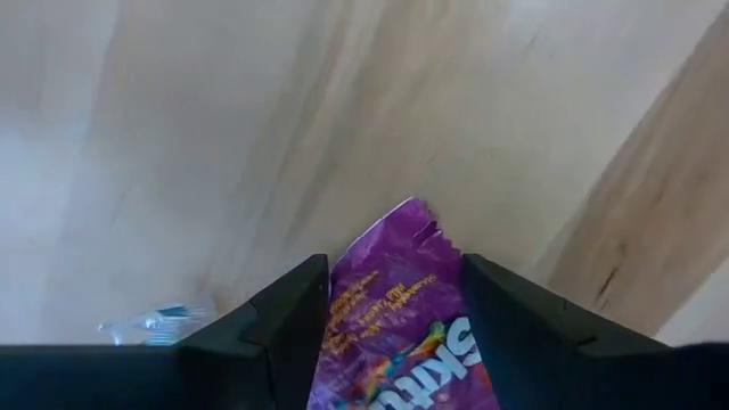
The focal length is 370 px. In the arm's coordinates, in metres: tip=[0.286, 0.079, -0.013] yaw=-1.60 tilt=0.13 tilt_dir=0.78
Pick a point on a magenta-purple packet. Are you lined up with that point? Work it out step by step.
Magenta-purple packet: at (392, 319)
Spot straight below the gripper: (400, 272)
Gap right in the picture ≈ -0.003 m
Gap up in the picture ≈ -0.012 m
Picture right, in the arm's axes = (cos(yaw), sin(yaw)) = (cos(-1.60), sin(-1.60)) = (-0.029, -1.000)
Picture up, in the arm's axes = (-sin(yaw), cos(yaw)) = (1.000, -0.029)
Move = gap right * picture right + gap up * picture up = -0.003 * (-0.029, -1.000) + (-0.012) * (1.000, -0.029) = (-0.012, 0.003) m
Goal = tip + move = (0.286, 0.079) + (-0.012, 0.003) = (0.274, 0.082) m
Length of the move = sqrt((-0.012)^2 + 0.003^2) = 0.012 m
Lined up (within 0.02 m)? 0.012 < 0.02, so yes
